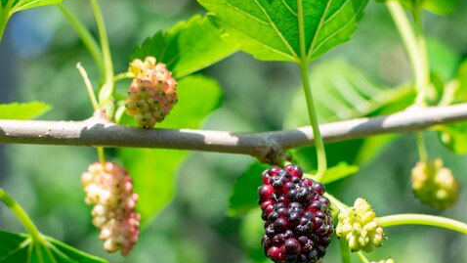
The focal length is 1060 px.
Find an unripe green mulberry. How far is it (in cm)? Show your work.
Position in the image: (150, 92)
Edges: (148, 127), (151, 57)
Size in the image = √((151 − 148)² + (127 − 57)²) = 70 px
True size ≈ 1.6 cm
Depth = focal length × true size ÷ size in the image = 1060 × 1.6 ÷ 70 = 24.2 cm
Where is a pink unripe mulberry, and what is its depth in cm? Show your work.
Position in the image: (112, 205)
Edges: (99, 162), (126, 254)
Size in the image = √((126 − 99)² + (254 − 162)²) = 96 px
True size ≈ 2.3 cm
Depth = focal length × true size ÷ size in the image = 1060 × 2.3 ÷ 96 = 25.4 cm
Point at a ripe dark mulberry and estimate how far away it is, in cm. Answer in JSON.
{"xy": [294, 217], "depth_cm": 21.3}
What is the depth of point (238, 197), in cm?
26.3
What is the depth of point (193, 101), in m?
0.31
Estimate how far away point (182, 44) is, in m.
0.26
